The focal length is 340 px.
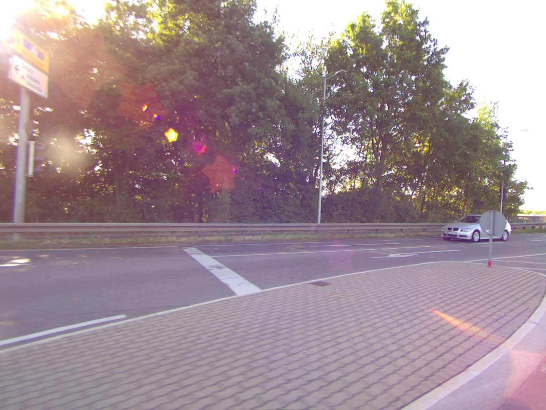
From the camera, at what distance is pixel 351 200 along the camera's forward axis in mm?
22003

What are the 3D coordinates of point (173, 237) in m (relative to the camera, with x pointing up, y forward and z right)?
(-1.24, 13.32, -3.87)

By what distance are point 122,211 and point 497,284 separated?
49.8 ft

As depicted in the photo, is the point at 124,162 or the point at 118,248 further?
the point at 124,162

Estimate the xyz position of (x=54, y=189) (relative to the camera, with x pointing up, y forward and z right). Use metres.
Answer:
(0.75, 17.75, -11.17)

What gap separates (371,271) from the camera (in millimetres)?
7048

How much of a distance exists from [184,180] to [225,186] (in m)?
2.08

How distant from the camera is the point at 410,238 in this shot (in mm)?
16171

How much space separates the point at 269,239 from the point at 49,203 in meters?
10.4

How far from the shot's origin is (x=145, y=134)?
17129 mm

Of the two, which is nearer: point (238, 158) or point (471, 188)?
point (238, 158)

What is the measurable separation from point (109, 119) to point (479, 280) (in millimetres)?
15879

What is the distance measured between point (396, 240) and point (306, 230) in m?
4.28

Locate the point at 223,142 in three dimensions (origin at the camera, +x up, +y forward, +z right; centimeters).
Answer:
(353, 1988, -291)

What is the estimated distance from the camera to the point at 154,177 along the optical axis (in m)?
18.2

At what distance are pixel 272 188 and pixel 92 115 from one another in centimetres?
1069

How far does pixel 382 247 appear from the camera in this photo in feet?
40.7

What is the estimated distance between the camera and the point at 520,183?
34.0 metres

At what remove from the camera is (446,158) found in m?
20.8

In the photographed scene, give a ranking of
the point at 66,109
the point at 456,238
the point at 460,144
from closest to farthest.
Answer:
1. the point at 66,109
2. the point at 456,238
3. the point at 460,144

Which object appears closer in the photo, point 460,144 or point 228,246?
point 228,246

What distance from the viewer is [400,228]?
19181 mm

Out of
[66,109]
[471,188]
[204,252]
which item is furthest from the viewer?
[471,188]
